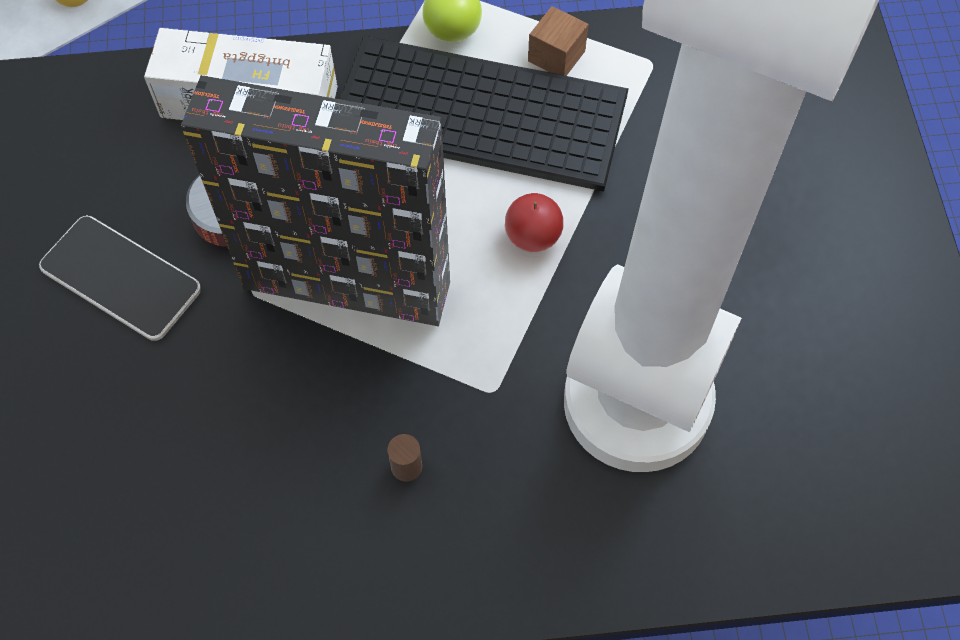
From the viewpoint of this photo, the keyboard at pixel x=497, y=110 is 128.6 centimeters away.
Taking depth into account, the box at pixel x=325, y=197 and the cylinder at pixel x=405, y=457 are 24.6 centimeters apart.
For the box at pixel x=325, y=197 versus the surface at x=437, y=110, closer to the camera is the box at pixel x=325, y=197.
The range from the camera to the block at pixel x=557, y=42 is 128.9 centimeters.
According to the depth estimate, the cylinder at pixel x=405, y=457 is 108.1 centimeters from the camera.
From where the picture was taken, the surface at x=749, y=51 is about 66.5 centimeters away.
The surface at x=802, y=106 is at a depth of 130.9 centimeters.
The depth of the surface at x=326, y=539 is 109.5 centimeters.
